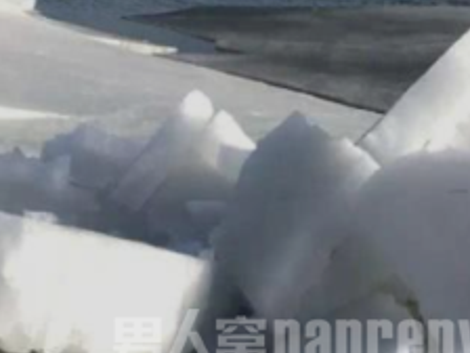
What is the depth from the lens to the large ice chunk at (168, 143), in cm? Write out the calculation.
Edge pixels: (207, 97), (121, 206)
True size across the view ≈ 35.4 cm
Size in the image = √((207 - 121)² + (206 - 97)²) = 139 px
Focal length ≈ 1160 px
Depth = focal length × true size / size in the image = 1160 × 35.4 / 139 = 295.4 cm
